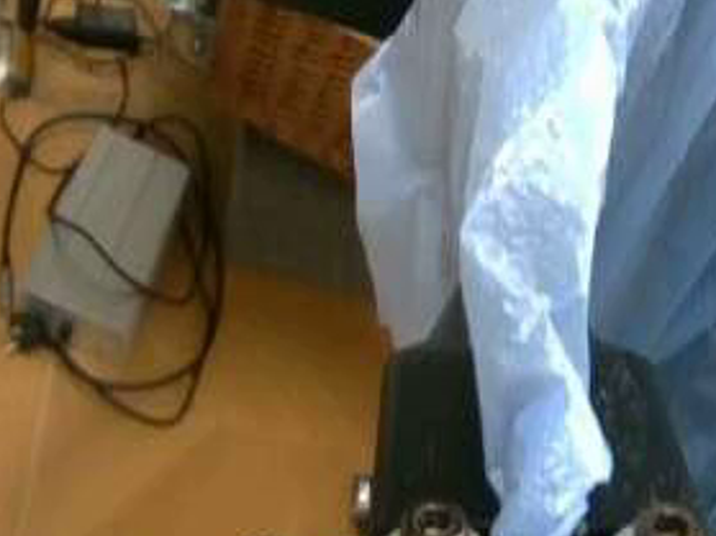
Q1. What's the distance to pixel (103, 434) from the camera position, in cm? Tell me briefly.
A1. 101.0 cm from the camera.

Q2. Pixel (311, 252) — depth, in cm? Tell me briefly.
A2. Roughly 121.4 cm from the viewpoint.

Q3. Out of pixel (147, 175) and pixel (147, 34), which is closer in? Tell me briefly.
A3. Going with pixel (147, 175).

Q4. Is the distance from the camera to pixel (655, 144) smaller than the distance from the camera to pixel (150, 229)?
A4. Yep.

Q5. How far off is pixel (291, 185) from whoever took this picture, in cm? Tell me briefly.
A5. 118.1 cm, roughly.

